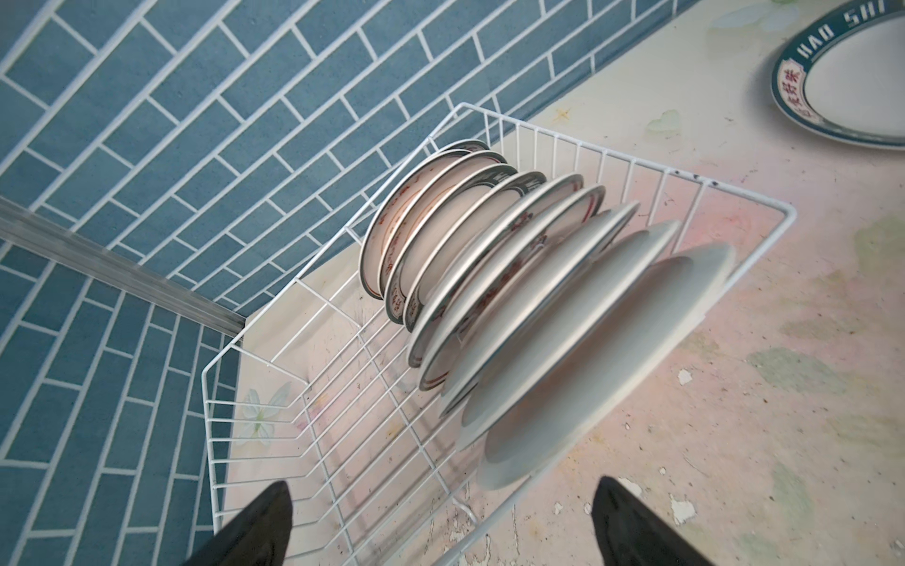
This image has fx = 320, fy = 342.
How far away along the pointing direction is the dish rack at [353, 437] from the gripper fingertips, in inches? around 9 in
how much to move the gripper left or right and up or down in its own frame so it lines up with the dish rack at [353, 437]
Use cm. left: 10 cm, then down: 22 cm
